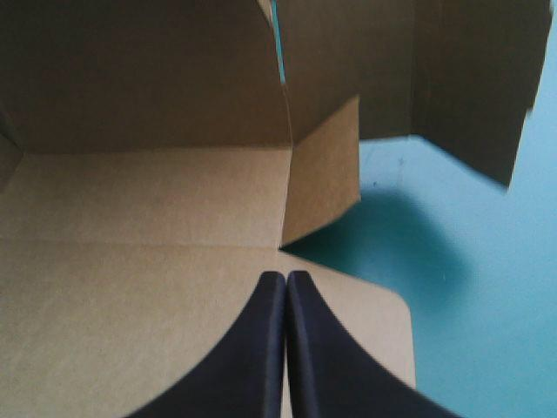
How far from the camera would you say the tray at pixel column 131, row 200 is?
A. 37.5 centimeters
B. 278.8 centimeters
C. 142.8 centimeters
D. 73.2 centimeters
A
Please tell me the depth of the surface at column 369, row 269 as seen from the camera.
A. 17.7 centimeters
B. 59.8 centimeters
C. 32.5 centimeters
C
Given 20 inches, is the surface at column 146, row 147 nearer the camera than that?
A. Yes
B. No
A
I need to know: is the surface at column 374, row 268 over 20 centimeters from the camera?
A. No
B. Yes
B
